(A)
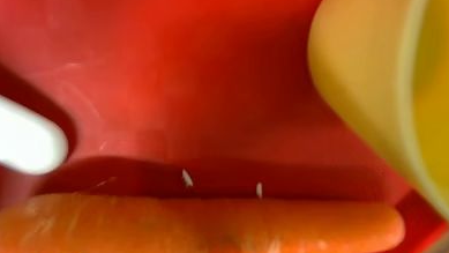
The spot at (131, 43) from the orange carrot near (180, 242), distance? 7.0 cm
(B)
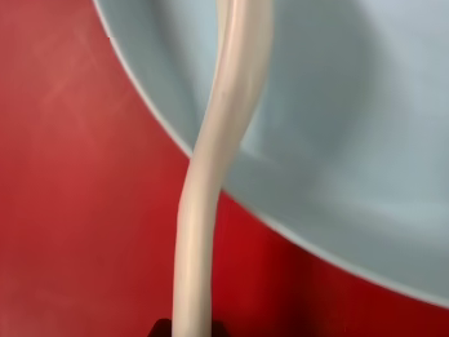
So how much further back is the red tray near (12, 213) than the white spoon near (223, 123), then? 3.7 cm
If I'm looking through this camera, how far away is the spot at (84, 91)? 11.0 cm
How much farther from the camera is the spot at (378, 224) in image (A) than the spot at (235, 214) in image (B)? 3.5 cm
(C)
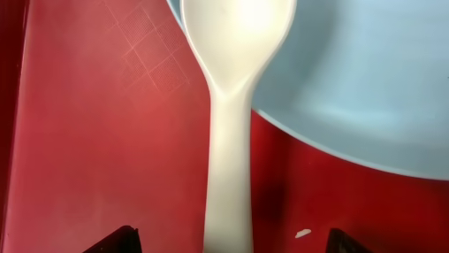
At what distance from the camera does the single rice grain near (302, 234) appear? 10.9 cm
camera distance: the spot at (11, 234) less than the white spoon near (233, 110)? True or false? false
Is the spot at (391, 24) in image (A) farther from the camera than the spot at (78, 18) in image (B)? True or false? false
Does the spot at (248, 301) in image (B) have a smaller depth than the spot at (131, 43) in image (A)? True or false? true
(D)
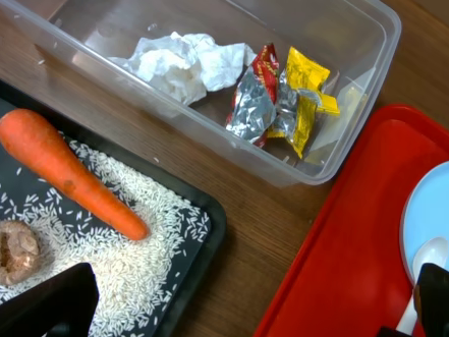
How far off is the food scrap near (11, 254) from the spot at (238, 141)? 20.0 cm
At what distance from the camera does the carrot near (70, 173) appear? 28.7 cm
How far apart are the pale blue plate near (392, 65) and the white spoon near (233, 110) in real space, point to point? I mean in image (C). 5.8 cm
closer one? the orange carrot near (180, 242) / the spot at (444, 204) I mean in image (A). the spot at (444, 204)
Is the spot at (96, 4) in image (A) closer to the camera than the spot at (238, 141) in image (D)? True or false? true
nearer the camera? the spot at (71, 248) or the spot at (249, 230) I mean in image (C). the spot at (249, 230)
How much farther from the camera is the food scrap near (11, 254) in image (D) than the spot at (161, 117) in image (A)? 13.8 cm
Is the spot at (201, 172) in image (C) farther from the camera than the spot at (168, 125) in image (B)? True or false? true
